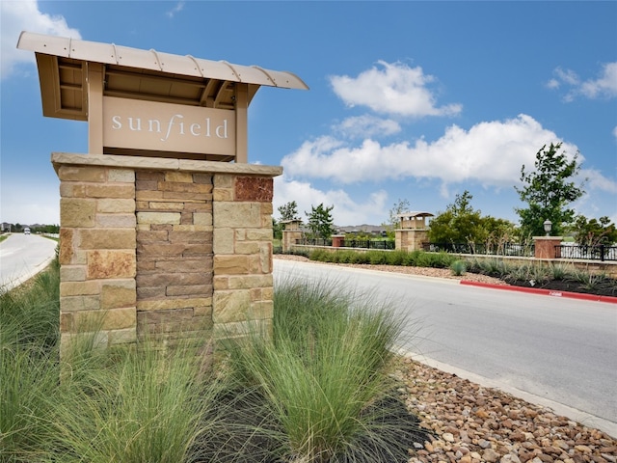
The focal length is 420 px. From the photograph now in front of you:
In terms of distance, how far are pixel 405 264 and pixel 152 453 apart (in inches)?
804

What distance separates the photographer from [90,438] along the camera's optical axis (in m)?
2.50

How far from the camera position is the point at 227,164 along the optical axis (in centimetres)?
454

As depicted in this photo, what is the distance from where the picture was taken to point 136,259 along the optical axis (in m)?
4.30

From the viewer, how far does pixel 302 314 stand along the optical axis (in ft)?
15.8

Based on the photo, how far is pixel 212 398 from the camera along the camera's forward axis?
3.15 meters

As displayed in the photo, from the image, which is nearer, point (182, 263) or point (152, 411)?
point (152, 411)

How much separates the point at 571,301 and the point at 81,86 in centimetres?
1286

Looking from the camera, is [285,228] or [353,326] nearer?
[353,326]

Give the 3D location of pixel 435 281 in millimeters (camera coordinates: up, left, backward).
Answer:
(-1964, -5014, -16453)

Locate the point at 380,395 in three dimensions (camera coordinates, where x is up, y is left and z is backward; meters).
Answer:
(-1.42, -0.62, -3.58)

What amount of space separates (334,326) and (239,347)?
0.94m

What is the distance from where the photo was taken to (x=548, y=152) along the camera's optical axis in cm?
2434

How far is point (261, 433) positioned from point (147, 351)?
3.61ft

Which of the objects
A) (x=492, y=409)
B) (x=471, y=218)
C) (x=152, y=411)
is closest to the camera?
(x=152, y=411)

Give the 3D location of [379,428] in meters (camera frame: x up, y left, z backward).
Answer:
(-1.59, -0.57, -3.36)

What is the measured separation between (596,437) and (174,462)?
3465 millimetres

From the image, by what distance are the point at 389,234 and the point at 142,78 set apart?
127 feet

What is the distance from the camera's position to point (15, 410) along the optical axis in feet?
9.05

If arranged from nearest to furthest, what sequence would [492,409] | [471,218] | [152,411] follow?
1. [152,411]
2. [492,409]
3. [471,218]

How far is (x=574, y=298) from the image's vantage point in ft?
40.8

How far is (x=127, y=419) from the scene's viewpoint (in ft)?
7.94

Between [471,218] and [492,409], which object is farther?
[471,218]
